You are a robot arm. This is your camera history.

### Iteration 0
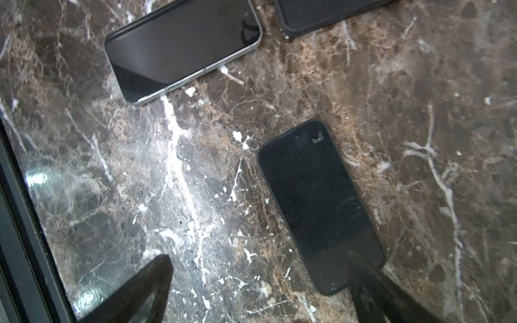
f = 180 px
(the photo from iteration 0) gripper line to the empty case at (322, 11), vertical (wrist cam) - up: 5.1 inches

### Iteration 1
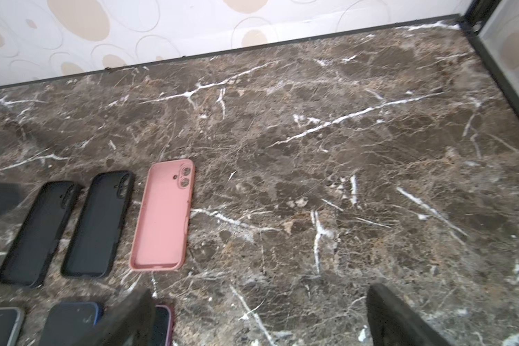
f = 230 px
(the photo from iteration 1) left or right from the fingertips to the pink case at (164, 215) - left
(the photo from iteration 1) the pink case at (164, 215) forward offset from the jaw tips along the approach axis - 8.2 inches
